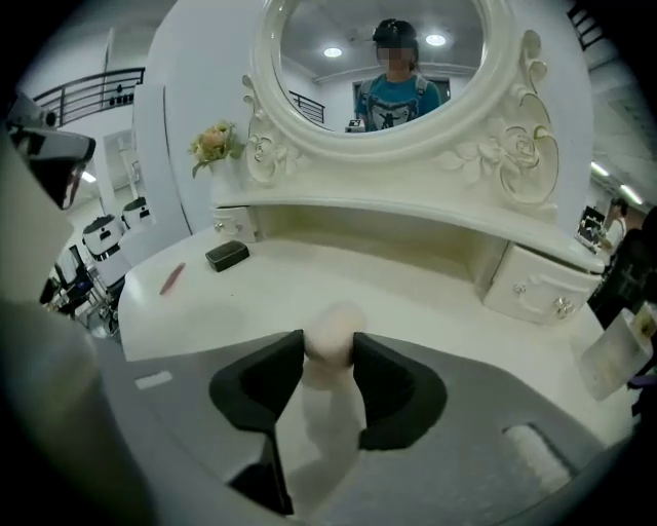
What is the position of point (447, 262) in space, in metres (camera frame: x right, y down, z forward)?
(0.183, 0.006, 0.205)

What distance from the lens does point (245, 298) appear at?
0.171 m

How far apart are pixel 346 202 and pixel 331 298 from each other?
116 mm

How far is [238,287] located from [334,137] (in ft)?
0.967

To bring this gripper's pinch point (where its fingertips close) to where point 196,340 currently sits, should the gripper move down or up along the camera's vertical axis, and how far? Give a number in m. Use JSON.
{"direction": "down", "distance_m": 0.030}

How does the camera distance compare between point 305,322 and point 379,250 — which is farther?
point 379,250

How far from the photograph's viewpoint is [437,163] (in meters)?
0.186

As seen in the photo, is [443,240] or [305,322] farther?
[443,240]

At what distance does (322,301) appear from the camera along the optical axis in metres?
0.164

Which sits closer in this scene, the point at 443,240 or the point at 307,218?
the point at 443,240

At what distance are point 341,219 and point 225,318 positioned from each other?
0.268m

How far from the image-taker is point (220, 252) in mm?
240

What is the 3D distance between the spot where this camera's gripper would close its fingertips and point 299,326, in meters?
0.040

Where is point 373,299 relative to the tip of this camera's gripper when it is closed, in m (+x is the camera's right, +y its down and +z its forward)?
(0.055, -0.009, 0.055)

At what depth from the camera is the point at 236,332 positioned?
131 millimetres

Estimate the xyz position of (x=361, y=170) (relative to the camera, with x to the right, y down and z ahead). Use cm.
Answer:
(5.8, -15.7, 24.9)

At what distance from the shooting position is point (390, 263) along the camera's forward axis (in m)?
0.217

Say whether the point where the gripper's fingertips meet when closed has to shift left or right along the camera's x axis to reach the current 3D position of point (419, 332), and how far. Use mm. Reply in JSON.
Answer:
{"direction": "right", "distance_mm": 89}

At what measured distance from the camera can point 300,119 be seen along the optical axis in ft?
0.808

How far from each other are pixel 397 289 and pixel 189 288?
11.51 inches

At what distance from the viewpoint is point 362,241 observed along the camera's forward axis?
0.280 m

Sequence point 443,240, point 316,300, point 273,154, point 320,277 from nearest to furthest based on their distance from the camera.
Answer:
1. point 316,300
2. point 320,277
3. point 443,240
4. point 273,154

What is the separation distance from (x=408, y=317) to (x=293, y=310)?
0.116 m

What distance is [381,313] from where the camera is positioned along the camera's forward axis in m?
0.145

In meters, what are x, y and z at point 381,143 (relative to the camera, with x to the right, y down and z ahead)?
(0.085, -0.186, 0.209)

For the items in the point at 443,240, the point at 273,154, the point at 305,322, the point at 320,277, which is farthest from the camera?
the point at 273,154

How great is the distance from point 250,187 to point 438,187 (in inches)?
18.44
